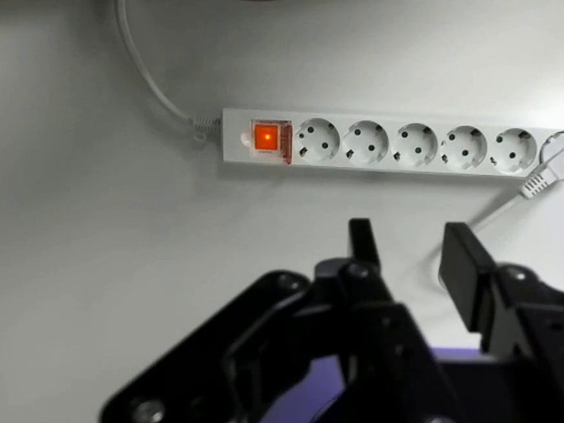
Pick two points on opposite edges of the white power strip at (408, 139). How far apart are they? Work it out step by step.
Physical span: about 4.8 cm
Edge pixels: (407, 172), (409, 117)
Span in the image = sqrt((409 - 407)^2 + (172 - 117)^2) = 55 px
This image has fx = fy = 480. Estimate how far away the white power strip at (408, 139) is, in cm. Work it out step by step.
Distance = focal length * physical span / span in the image = 480 * 4.8 / 55 = 41.9 cm
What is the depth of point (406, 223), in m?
0.48
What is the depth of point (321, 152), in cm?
44.2
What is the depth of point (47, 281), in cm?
50.9
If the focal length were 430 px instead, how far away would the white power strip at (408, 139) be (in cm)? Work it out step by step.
Distance = focal length * physical span / span in the image = 430 * 4.8 / 55 = 37.5 cm
